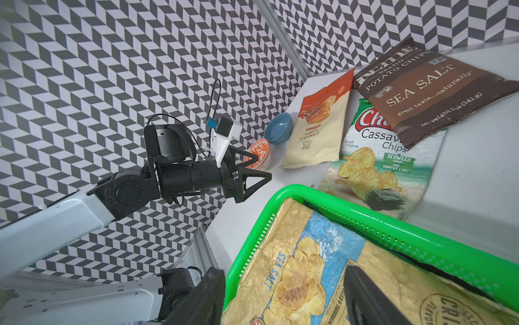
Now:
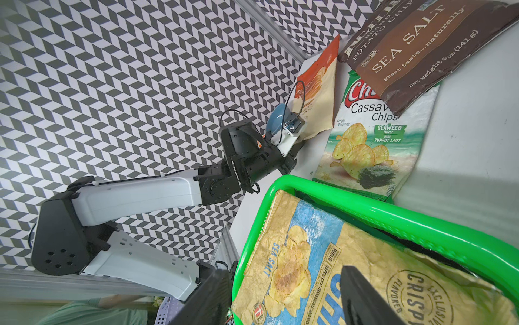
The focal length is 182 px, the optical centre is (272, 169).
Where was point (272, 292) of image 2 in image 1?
[274, 306]
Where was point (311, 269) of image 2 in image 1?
[326, 284]
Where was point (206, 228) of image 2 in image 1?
[177, 227]
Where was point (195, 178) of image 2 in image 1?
moved
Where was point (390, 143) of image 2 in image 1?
[398, 172]
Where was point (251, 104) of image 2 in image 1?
[250, 106]
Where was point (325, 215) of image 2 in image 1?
[344, 230]
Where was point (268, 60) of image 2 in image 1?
[274, 67]
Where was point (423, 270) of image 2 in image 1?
[454, 295]
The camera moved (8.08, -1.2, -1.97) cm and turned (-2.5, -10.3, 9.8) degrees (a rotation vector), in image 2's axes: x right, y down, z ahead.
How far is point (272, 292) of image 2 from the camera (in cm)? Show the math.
Same point in image 1: (274, 306)
Lens distortion: small, but non-square pixels can throw off triangulation
Depth ≈ 28.2 cm
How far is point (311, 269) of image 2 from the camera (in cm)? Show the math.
Same point in image 1: (326, 284)
Lens distortion: small, but non-square pixels can throw off triangulation
Depth ≈ 24.4 cm
